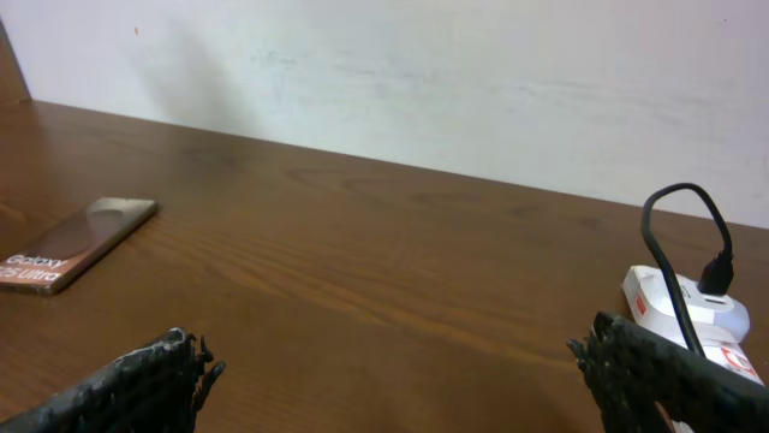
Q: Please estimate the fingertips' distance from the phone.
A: 40.1 cm
